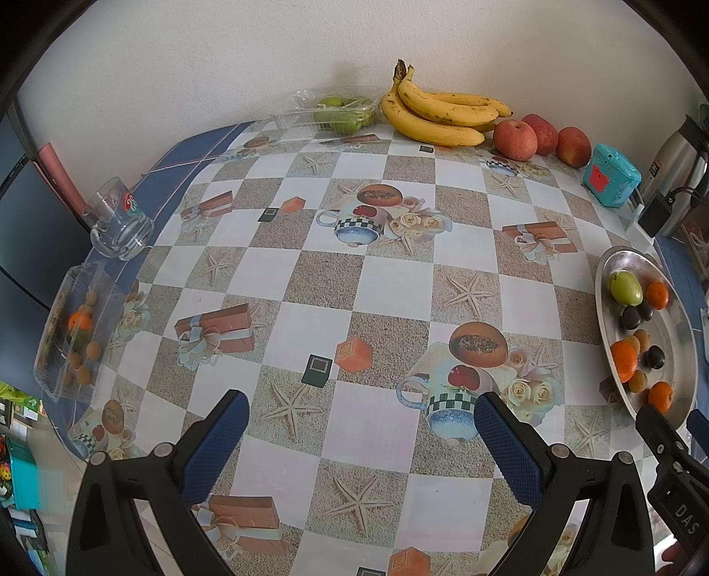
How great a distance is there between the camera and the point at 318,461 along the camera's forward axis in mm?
181

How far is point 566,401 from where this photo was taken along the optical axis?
0.179 m

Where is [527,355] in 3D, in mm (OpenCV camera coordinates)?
(147, 38, 203)

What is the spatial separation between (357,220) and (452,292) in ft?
0.420

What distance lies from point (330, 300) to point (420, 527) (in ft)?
0.670

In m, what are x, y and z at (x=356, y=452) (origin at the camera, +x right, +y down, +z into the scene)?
(-0.002, 0.103, 0.182)

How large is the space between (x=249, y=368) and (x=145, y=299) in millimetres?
193

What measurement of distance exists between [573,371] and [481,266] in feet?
0.455

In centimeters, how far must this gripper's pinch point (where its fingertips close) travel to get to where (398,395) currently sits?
7.9

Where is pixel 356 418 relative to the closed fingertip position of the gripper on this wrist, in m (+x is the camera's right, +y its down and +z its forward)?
(-0.001, 0.045, 0.063)

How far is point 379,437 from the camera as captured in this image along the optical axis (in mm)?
186

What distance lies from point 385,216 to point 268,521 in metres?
0.313

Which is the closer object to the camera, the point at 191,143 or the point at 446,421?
the point at 446,421

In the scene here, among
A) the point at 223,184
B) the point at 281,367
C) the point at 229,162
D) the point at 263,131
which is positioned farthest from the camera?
the point at 263,131

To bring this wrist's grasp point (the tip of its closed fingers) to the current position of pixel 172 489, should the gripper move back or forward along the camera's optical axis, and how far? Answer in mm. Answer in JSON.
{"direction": "back", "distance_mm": 84}

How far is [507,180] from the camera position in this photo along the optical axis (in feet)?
0.994

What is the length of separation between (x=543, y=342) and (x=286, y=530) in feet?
0.878

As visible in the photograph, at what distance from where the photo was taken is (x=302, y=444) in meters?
0.188

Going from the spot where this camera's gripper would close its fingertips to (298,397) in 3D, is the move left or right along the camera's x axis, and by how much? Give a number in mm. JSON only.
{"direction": "left", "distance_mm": 48}

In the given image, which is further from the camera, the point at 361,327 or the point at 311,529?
the point at 361,327

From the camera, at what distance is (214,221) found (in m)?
0.313

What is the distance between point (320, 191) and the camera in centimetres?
31.5

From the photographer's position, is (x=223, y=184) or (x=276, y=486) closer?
(x=276, y=486)

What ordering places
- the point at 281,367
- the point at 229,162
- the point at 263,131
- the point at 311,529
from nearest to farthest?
the point at 311,529, the point at 281,367, the point at 229,162, the point at 263,131

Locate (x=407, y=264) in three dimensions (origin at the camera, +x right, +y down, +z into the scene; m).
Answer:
(0.046, -0.046, 0.254)

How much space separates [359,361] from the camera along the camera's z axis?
8.43 inches

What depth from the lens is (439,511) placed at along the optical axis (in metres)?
0.155
